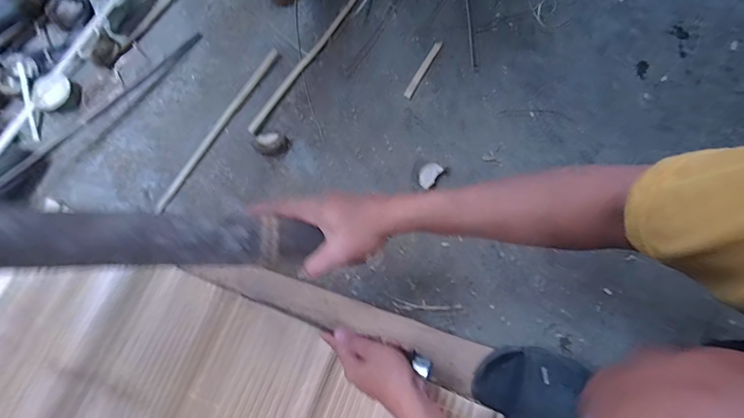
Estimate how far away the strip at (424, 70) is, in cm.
77.1
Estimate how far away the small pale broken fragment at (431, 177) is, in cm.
70.1
